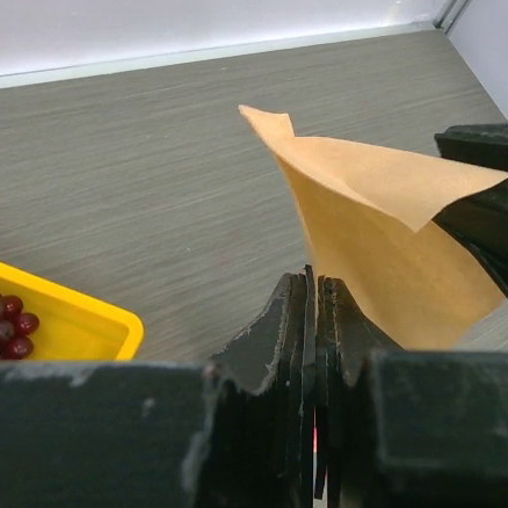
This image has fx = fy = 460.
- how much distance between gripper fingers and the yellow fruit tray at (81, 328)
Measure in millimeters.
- I'd put it at 370 mm.
